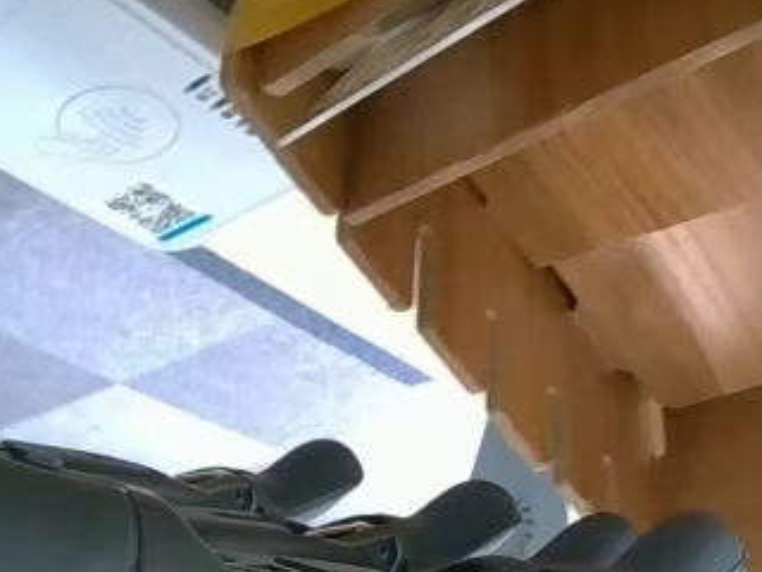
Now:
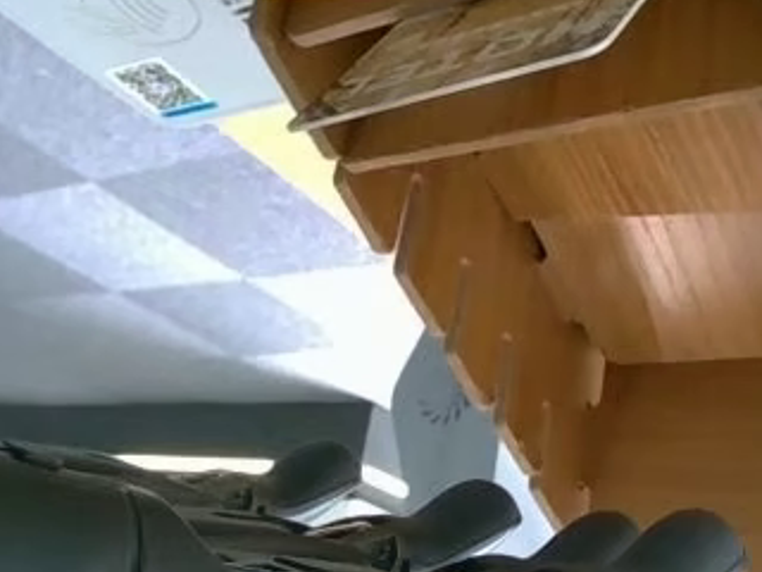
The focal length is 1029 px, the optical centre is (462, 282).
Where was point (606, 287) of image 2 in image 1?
[646, 325]
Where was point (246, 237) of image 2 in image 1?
[281, 412]
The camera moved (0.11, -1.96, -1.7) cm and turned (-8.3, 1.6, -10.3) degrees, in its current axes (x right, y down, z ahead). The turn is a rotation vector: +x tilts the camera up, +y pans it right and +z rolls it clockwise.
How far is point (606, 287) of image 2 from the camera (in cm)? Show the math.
In image 1: (646, 325)
Lens distortion: small
Corrected for the turn = (646, 325) rotated by (8.3, -1.6, 10.3) degrees = (620, 206)
Shift in y = 206 - 287 = -81 px
Pixels from centre = 206 - 282 = -76 px
Depth = (focal length * move down - pixels from centre * move ahead) / shift = (1029 * (-1.96) - (-76) * (-1.7)) / (-81) = (-2016.84 - 129.2) / (-81) = -2146.04 / (-81) = 26.5 cm
